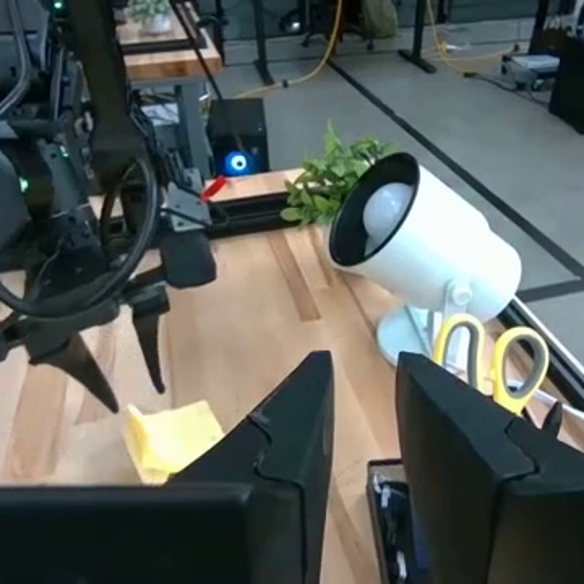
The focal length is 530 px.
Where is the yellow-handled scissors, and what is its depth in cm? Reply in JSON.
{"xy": [472, 325], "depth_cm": 34.0}
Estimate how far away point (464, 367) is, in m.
0.345
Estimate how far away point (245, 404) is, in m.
0.485
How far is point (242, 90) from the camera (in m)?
3.994
